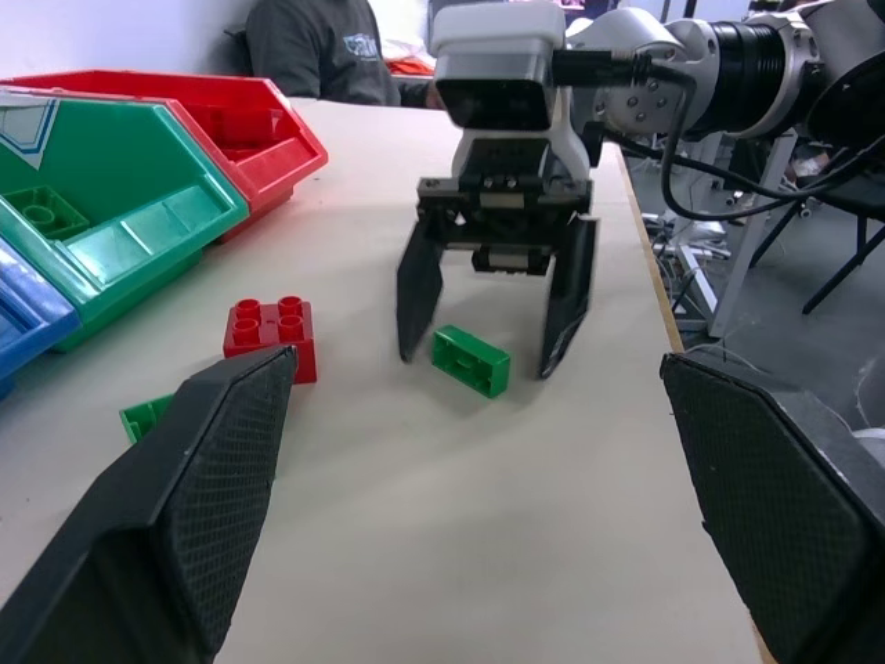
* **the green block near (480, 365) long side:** 1.4 inches
